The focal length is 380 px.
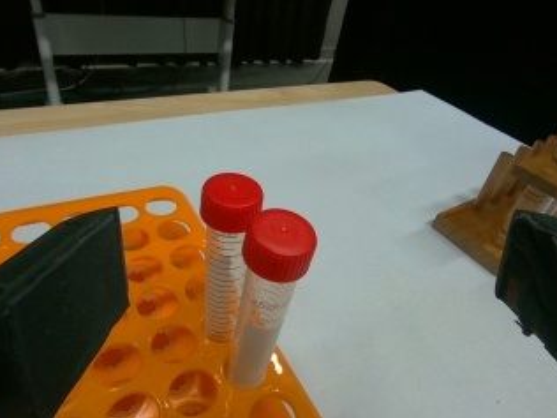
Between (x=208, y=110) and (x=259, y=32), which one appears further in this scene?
(x=259, y=32)

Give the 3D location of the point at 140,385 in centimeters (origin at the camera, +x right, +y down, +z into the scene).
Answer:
(-5.2, 6.6, 14.3)

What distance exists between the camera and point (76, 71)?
1.901 metres

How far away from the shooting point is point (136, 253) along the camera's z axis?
0.641 feet

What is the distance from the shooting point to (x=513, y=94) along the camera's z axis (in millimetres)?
978

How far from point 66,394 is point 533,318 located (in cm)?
8.8

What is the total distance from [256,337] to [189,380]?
0.044 meters

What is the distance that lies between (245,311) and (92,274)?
0.203ft

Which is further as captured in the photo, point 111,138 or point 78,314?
point 111,138

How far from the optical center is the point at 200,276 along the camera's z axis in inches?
7.57

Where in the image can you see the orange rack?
(157,341)

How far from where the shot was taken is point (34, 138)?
34.2cm

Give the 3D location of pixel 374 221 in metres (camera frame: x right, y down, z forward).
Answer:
(0.083, 0.011, 0.332)

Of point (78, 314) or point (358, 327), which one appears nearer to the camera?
point (78, 314)

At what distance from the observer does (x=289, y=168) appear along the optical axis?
14.87 inches

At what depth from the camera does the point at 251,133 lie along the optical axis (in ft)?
1.382

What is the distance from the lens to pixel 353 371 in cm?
21.7

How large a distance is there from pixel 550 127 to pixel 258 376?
41.24 inches
